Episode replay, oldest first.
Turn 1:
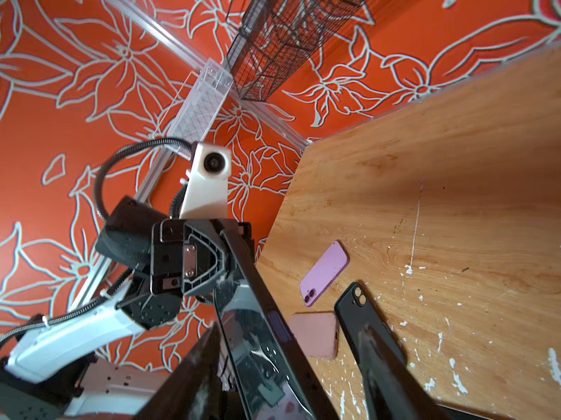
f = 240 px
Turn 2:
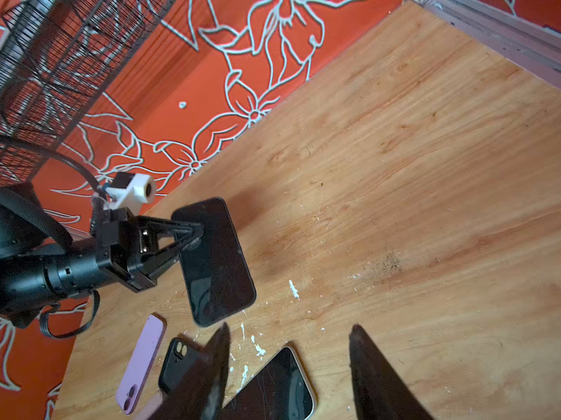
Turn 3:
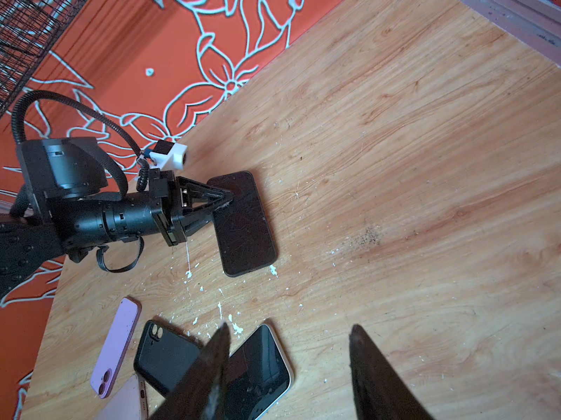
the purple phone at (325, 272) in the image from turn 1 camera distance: 53.0 cm.
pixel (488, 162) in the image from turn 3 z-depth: 22.9 cm.
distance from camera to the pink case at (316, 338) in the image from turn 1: 46.7 cm.
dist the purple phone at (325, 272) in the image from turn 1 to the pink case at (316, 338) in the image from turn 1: 12.6 cm.
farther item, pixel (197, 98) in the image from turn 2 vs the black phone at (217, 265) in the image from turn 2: Pixel (197, 98) in the image from turn 2.
